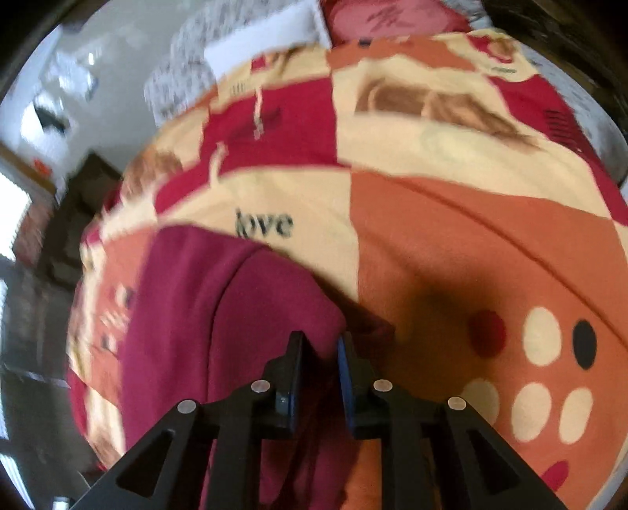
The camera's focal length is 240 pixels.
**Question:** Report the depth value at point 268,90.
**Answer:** 308 mm

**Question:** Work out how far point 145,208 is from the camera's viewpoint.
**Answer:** 286 mm

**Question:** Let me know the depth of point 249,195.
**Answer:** 197 mm

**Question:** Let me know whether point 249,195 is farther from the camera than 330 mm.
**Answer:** Nope

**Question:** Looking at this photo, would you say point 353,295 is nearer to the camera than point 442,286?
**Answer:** Nope

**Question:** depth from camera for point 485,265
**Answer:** 126 mm

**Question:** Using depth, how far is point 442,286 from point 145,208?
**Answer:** 382 mm

